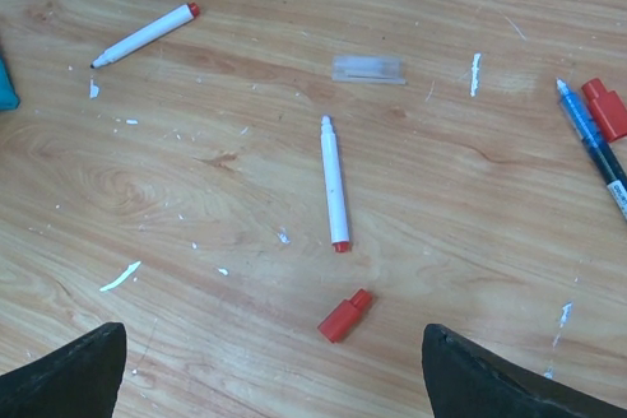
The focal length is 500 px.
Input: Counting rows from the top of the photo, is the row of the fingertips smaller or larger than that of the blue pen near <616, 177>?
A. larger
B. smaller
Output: A.
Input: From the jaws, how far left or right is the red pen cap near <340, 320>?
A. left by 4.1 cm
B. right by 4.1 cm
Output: B.
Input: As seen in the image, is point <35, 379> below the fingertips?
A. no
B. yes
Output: B.
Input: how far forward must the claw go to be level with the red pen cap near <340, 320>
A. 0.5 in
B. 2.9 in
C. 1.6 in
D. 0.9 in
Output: B.
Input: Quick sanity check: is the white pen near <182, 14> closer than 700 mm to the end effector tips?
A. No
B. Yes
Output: B.
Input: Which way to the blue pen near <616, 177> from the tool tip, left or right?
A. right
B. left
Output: A.
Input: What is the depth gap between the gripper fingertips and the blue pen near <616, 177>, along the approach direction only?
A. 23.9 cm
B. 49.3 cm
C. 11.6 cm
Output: C.
